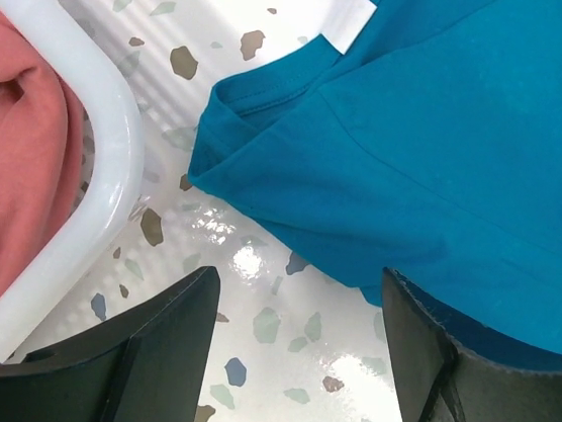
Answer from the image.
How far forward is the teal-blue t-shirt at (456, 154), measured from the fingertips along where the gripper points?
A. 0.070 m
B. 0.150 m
A. 0.070 m

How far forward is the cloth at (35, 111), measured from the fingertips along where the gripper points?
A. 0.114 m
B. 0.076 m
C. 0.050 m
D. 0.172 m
B. 0.076 m

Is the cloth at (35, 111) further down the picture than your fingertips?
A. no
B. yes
A. no

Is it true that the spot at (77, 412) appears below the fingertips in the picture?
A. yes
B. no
A. yes

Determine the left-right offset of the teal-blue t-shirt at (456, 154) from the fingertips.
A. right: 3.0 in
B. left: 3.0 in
A. right: 3.0 in

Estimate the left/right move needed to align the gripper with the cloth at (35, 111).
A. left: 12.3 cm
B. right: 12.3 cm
A. left: 12.3 cm

